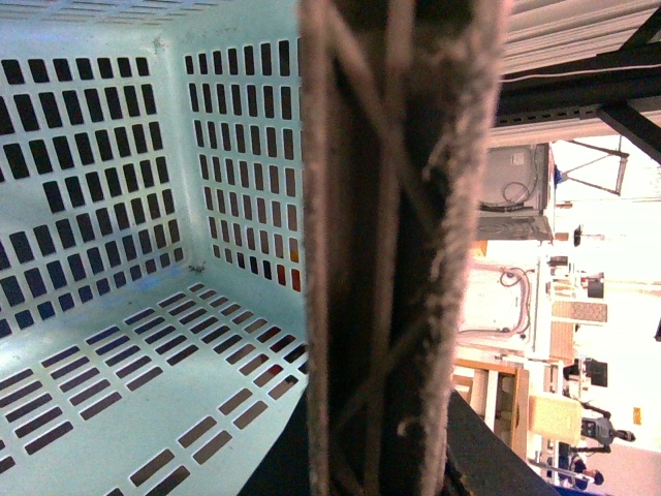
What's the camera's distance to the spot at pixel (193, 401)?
The range from the camera to the spot at pixel (193, 401) is 0.271 m.
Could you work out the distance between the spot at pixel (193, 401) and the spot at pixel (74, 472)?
The actual distance between the spot at pixel (193, 401) and the spot at pixel (74, 472) is close to 0.073 m.
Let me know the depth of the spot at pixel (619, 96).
The spot at pixel (619, 96) appears at a camera distance of 0.668 m.
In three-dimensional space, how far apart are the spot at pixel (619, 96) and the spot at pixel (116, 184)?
The straight-line distance between the spot at pixel (619, 96) and the spot at pixel (116, 184) is 0.758 m.
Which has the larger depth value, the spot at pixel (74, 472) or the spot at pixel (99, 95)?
Comparing the spot at pixel (99, 95) and the spot at pixel (74, 472), the more distant object is the spot at pixel (99, 95).
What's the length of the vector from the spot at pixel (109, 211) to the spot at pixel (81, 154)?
In the real scene, the spot at pixel (109, 211) and the spot at pixel (81, 154) are separated by 0.046 m, point to point.
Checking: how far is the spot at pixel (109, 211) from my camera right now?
The camera is separated from the spot at pixel (109, 211) by 0.310 m.
